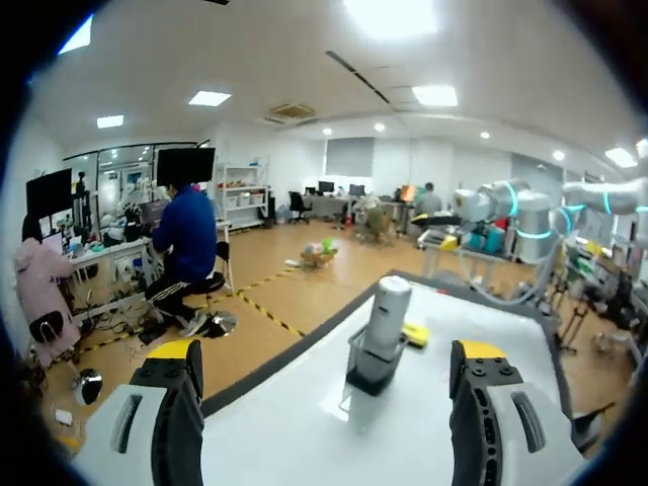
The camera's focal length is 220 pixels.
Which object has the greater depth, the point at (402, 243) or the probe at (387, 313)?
The point at (402, 243).
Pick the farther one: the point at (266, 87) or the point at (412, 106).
The point at (412, 106).
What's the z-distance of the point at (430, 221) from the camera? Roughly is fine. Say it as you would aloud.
Fifty-three centimetres.
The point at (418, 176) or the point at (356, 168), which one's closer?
The point at (418, 176).
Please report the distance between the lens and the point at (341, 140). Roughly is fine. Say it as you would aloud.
Five hundred thirty-five centimetres.
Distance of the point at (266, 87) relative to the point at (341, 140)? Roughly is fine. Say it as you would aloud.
Three hundred twenty centimetres.
